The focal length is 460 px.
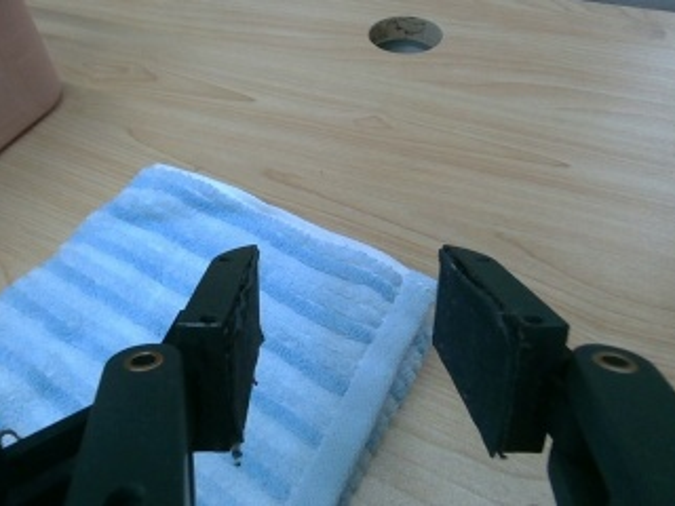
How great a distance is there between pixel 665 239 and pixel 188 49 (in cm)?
29.6

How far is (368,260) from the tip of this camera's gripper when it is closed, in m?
0.055

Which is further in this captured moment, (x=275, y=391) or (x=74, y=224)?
(x=74, y=224)

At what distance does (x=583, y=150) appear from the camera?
241 mm

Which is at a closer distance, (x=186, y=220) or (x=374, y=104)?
(x=186, y=220)

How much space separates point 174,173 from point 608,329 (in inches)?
7.39

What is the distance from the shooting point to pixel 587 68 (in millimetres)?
285

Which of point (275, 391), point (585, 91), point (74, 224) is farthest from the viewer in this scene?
point (585, 91)

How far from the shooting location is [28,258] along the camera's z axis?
0.662 ft

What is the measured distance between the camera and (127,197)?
19.6 cm

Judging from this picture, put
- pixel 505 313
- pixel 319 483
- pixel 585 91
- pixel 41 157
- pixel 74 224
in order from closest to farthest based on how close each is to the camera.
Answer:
1. pixel 505 313
2. pixel 319 483
3. pixel 74 224
4. pixel 41 157
5. pixel 585 91

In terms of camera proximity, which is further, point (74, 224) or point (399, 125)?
point (399, 125)

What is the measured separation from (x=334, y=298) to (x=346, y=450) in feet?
0.170

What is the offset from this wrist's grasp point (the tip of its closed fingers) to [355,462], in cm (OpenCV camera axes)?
(0.3, 5.5, 2.1)

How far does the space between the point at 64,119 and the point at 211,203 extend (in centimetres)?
14.4

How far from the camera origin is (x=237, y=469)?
13.8cm

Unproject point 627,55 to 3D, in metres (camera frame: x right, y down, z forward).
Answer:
(0.179, -0.122, 0.293)

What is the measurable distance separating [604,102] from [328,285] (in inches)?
8.06

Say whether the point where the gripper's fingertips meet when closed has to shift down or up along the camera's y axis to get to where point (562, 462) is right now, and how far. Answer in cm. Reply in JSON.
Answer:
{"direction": "down", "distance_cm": 2.3}

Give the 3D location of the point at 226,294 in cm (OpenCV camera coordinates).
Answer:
(-1.8, 0.7, 7.5)

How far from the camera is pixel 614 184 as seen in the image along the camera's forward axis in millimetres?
226

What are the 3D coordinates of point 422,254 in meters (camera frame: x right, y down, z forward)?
(0.037, 0.000, 0.201)

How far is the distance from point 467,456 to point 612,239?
119 millimetres

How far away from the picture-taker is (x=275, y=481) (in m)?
0.135

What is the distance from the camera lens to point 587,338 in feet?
0.584

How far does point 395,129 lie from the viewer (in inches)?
9.94

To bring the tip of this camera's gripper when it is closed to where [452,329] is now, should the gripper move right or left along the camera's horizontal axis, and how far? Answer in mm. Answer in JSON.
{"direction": "right", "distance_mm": 19}
